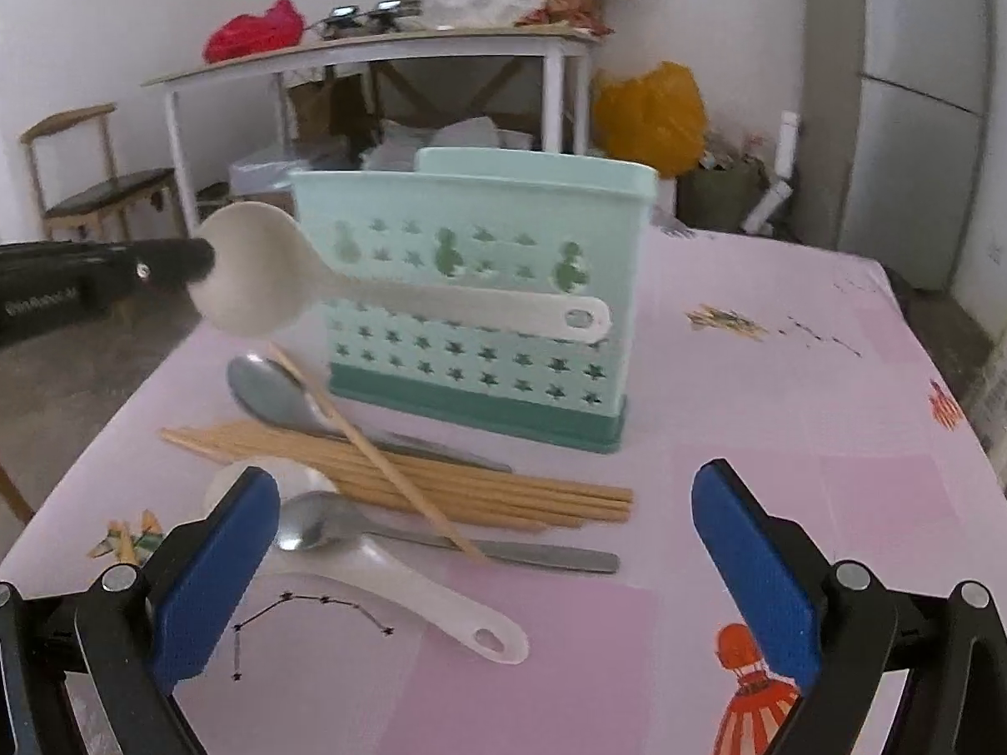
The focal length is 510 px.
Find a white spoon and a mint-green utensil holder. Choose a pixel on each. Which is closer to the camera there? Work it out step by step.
White spoon: at (267, 277), depth ≈ 20.3 cm
Mint-green utensil holder: at (480, 216), depth ≈ 22.6 cm
Depths: 20.3 < 22.6
Closer to the camera: white spoon
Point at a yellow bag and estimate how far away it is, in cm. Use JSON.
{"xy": [651, 119], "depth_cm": 154.1}
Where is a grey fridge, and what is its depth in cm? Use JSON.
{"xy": [873, 146], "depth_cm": 124.3}
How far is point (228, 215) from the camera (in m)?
0.193
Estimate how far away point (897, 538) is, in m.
0.187
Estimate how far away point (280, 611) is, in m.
0.183
